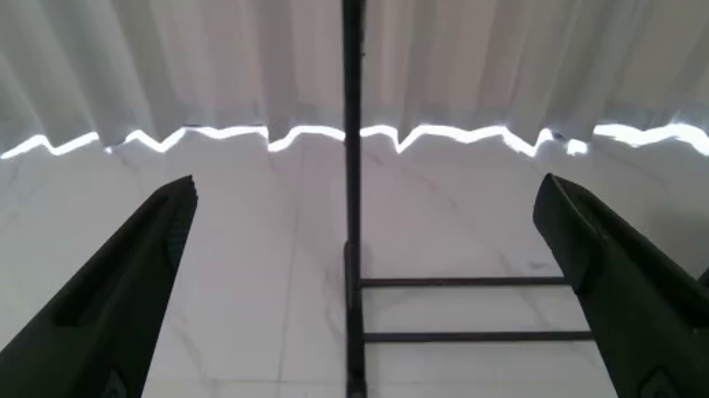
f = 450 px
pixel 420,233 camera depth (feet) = 4
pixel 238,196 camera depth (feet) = 4
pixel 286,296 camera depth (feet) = 3
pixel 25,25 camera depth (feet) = 4
